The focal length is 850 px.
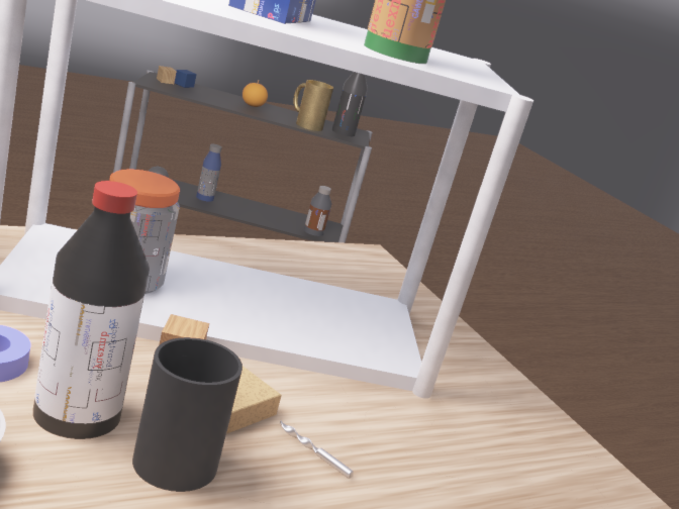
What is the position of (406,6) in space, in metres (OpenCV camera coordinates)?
(0.059, -0.219, 0.745)

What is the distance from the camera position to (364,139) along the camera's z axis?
213.2 cm

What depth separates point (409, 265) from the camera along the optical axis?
1010 mm

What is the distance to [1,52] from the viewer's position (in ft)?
2.33

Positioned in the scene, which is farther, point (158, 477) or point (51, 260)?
point (51, 260)

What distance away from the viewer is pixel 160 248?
859 millimetres

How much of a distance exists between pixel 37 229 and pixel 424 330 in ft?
1.49

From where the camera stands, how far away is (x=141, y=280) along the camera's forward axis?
640mm

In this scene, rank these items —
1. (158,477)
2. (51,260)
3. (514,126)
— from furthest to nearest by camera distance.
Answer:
(51,260), (514,126), (158,477)

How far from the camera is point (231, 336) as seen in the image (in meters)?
0.84

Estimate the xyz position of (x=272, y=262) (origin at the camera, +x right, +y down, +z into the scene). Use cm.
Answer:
(-8.5, 1.0, 108.0)

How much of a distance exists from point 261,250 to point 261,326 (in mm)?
240

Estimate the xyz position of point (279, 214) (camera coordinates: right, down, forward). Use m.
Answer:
(-0.160, -0.106, 2.265)

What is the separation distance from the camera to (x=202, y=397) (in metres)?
0.61

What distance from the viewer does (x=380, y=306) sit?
1000mm

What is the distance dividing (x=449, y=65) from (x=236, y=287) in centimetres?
33.8

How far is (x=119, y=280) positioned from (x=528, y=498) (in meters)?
0.40

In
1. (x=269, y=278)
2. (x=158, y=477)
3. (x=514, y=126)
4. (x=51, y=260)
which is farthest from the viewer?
(x=269, y=278)

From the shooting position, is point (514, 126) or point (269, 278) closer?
point (514, 126)

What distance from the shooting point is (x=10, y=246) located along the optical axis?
0.94 m

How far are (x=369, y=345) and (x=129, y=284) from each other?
33.7 centimetres

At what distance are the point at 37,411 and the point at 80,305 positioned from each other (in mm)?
108
